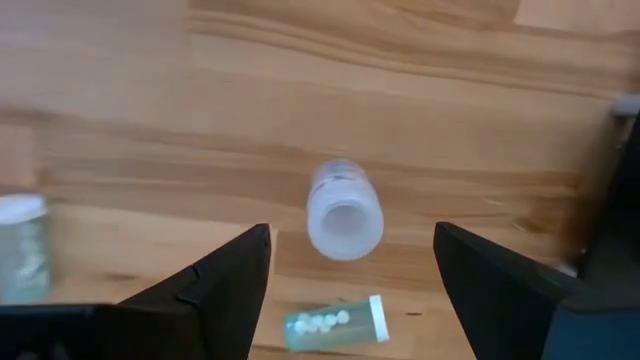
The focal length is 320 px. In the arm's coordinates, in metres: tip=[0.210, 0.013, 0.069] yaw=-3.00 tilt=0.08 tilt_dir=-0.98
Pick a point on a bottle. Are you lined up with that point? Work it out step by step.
Bottle: at (345, 221)
Spot straight below the gripper: (354, 211)
Error right in the image ≈ -0.004 m
Error up in the image ≈ -0.005 m
Image right, in the arm's axes = (cos(yaw), sin(yaw)) = (cos(-3.00), sin(-3.00)) = (-0.990, -0.141)
Image up, in the arm's axes = (-sin(yaw), cos(yaw)) = (0.141, -0.990)
Move = error right × image right + error up × image up = -0.004 × (-0.990, -0.141) + (-0.005) × (0.141, -0.990) = (0.003, 0.006) m
Goal = tip + move = (0.210, 0.013) + (0.003, 0.006) = (0.213, 0.019) m
Distance to move = √(0.003² + 0.006²) = 0.007 m
Lined up (within 0.02 m)? 0.007 < 0.02, so yes
